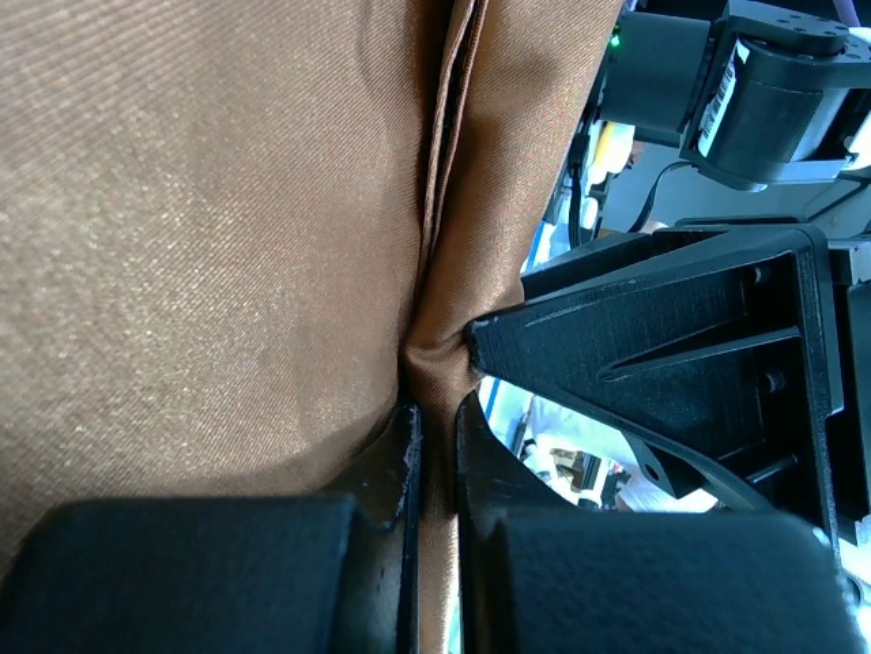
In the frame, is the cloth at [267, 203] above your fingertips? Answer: yes
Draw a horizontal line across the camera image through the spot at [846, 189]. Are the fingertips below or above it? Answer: below
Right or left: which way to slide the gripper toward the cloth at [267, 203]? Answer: left
